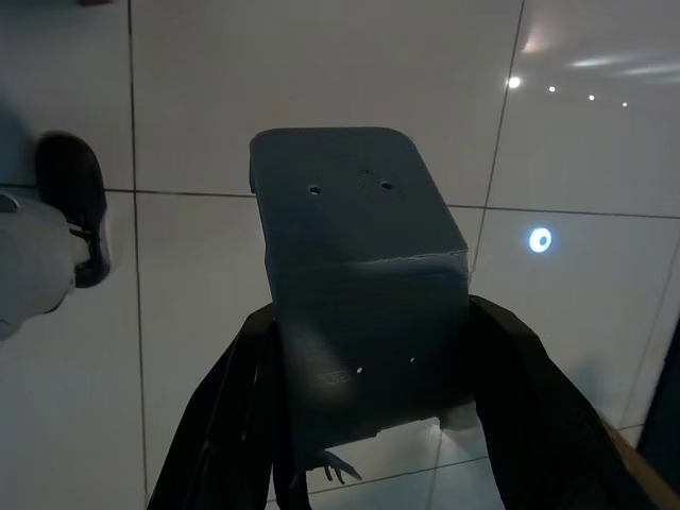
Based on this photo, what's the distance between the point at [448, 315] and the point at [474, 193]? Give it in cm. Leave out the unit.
70.3
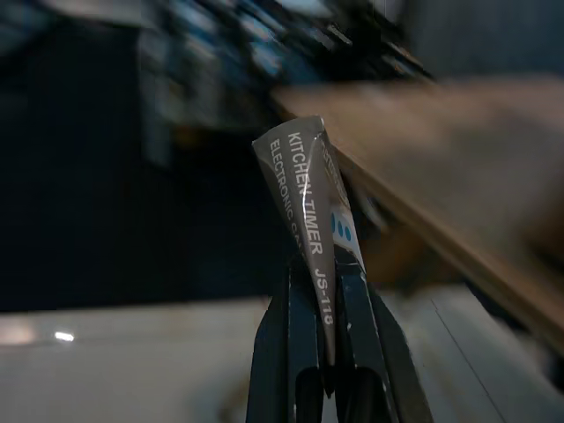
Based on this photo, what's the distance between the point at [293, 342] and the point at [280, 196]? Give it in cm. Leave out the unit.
3.5
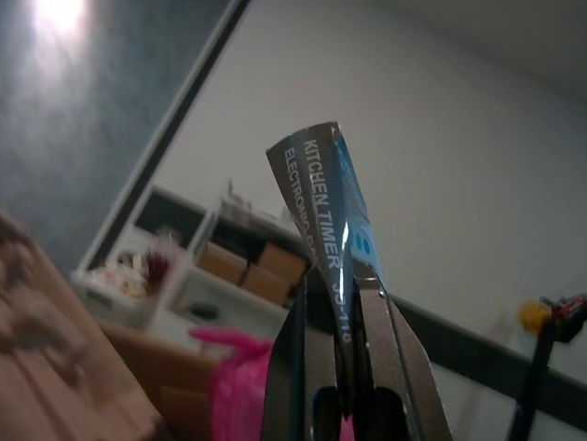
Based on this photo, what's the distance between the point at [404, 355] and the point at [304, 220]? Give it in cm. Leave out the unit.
3.7
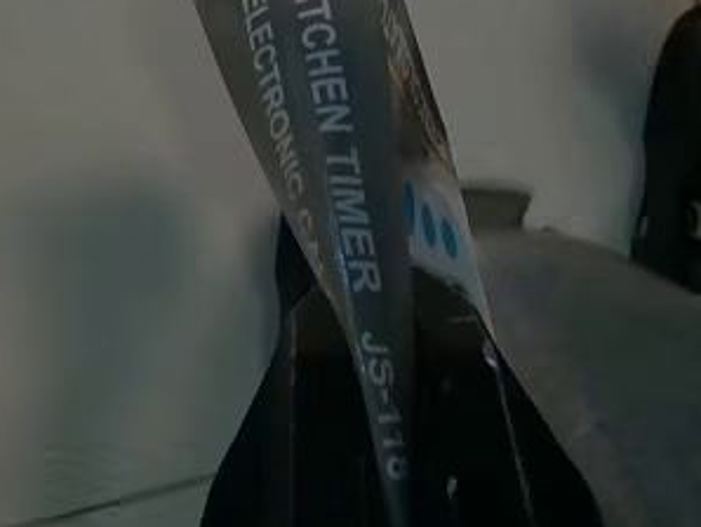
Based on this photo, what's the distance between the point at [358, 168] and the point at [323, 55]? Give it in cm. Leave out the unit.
1.1
